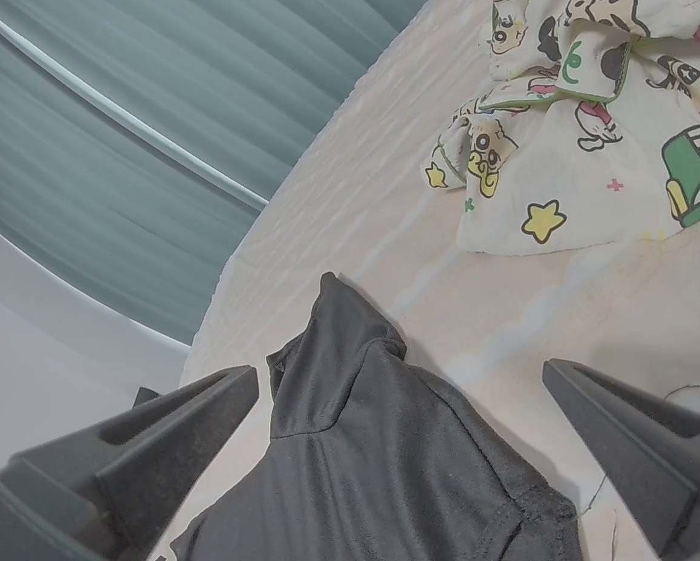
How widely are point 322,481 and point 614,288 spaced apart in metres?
0.22

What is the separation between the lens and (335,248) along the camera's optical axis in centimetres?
39.4

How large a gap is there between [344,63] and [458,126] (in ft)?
4.17

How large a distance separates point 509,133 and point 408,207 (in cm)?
13.5

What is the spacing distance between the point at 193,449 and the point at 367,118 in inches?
24.51

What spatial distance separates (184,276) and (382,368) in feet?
6.84

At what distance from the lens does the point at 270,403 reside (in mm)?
363

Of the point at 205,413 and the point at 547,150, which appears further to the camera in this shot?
the point at 547,150

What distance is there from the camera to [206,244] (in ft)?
5.86

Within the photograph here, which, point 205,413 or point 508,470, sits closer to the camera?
point 205,413

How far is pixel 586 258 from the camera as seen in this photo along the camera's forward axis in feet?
0.40

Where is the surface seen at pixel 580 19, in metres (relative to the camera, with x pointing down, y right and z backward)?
(-0.109, 0.099, -0.083)

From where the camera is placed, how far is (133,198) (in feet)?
5.10

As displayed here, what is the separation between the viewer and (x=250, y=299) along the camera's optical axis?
2.223 feet

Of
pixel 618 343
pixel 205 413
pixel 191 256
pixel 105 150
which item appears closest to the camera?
pixel 205 413

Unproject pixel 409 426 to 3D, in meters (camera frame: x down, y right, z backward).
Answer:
(0.076, 0.029, -0.158)

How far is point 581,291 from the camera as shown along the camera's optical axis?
121mm

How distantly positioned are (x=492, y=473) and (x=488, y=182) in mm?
148

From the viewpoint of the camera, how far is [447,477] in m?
0.14

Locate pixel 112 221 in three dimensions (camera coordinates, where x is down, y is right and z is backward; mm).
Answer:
(-280, -1431, -1642)

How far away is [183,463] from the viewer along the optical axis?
0.224 feet

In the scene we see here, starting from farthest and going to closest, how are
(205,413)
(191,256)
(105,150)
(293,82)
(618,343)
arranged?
(191,256)
(105,150)
(293,82)
(618,343)
(205,413)

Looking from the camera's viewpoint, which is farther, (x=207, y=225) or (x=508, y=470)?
(x=207, y=225)
